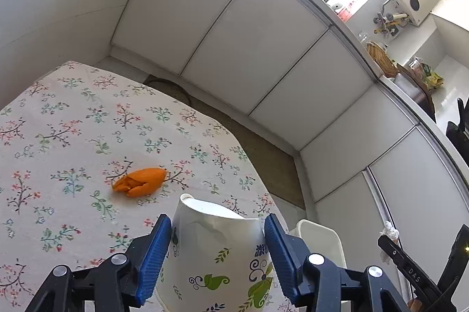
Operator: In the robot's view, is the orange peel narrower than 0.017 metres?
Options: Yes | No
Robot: No
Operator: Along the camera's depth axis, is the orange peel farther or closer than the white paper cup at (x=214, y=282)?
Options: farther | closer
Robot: farther
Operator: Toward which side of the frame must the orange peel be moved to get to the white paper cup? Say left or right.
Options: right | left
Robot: right
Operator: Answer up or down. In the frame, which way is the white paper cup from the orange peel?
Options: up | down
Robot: down
